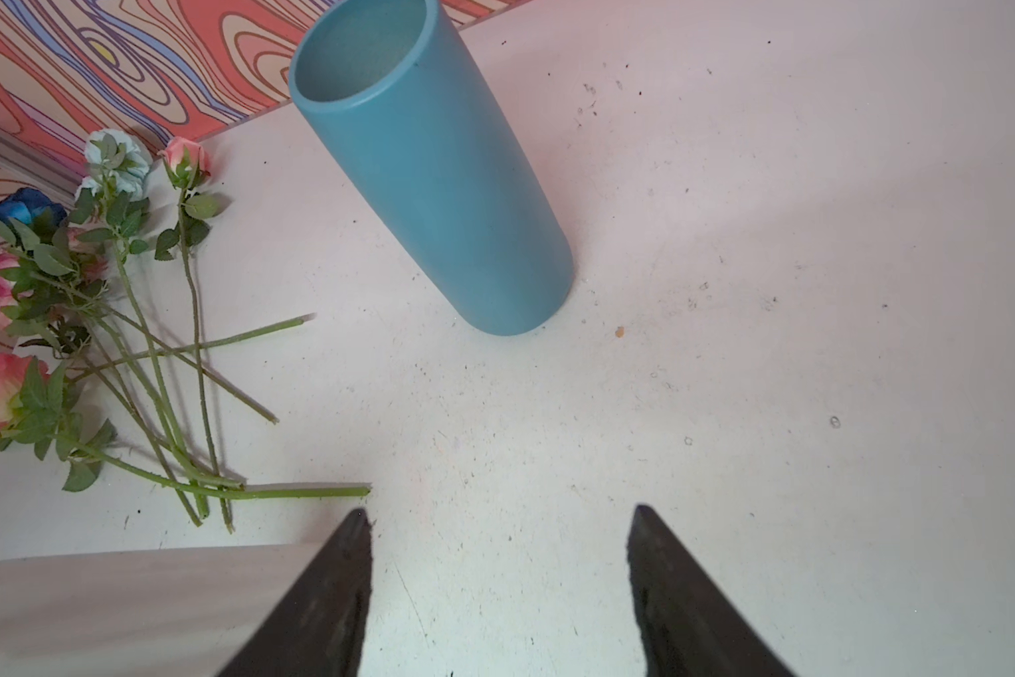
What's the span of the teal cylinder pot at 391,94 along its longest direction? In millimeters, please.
218 mm.
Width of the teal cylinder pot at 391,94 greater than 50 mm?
Yes.
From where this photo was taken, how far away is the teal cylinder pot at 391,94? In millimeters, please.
168 mm.
